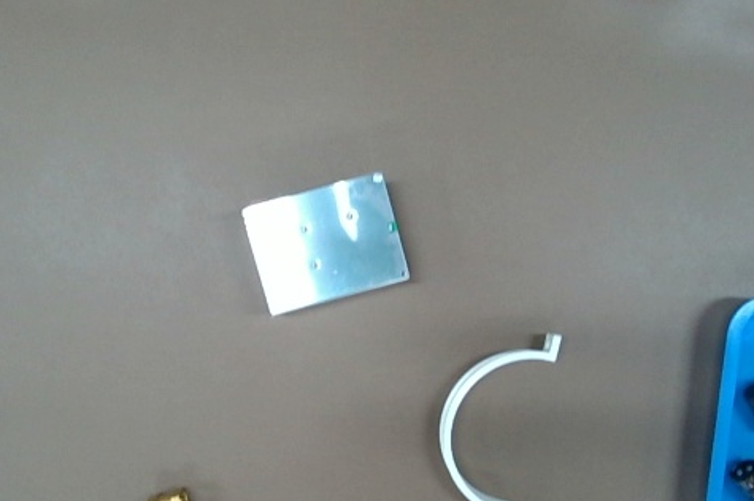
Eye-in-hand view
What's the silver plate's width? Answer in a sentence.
For the silver plate, the width is 129 mm.

